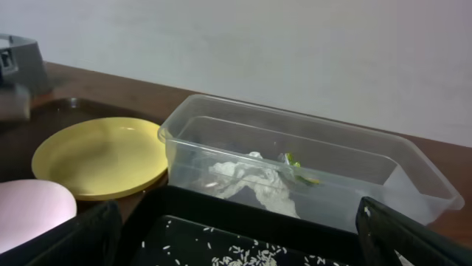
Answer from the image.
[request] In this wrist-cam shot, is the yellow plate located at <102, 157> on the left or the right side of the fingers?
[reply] Left.
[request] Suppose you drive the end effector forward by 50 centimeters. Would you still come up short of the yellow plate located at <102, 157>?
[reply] No.
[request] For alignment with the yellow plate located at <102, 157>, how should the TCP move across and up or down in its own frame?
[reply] 19.7 centimeters left, then 11.0 centimeters down.
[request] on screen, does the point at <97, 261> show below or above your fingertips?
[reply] Below.
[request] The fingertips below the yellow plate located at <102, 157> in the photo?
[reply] Yes.
